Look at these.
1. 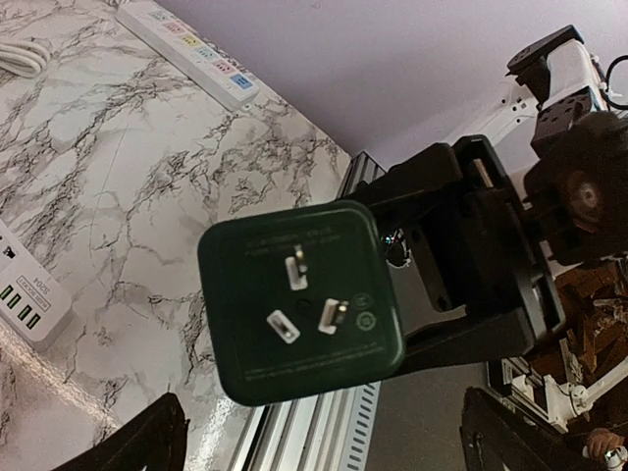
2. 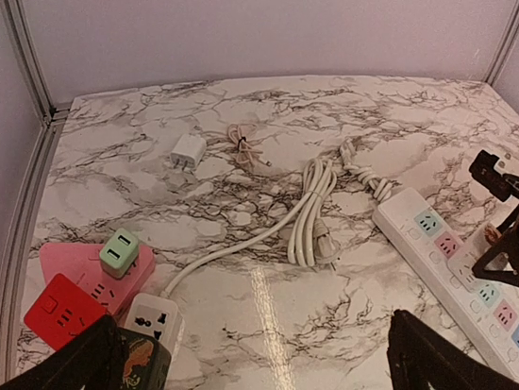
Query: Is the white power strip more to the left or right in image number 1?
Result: left
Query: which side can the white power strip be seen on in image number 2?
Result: right
